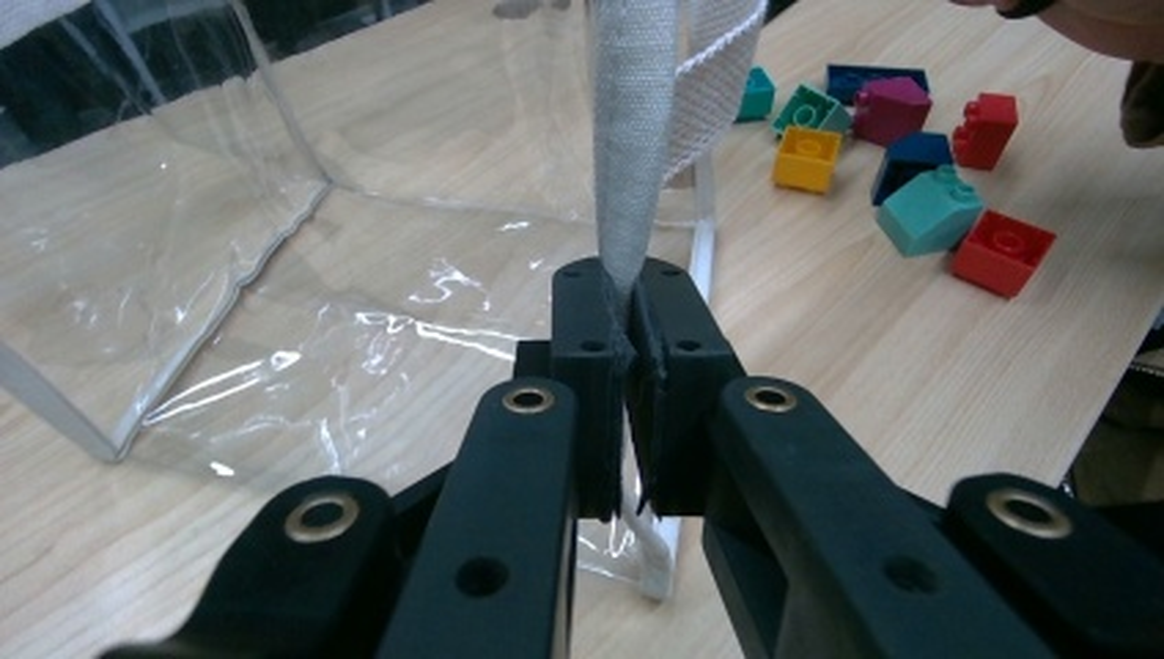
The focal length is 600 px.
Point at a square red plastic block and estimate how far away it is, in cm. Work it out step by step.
Location: (1003, 248)
Edge pixels: (987, 286), (1016, 220)
Size in the image = √((1016 - 987)² + (286 - 220)²) = 72 px
Real size ≈ 3.7 cm
Distance from the camera = focal length · real size / size in the image = 600 · 3.7 / 72 = 30.8 cm
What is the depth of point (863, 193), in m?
0.351
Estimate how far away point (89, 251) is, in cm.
35.1
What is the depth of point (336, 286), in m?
0.320
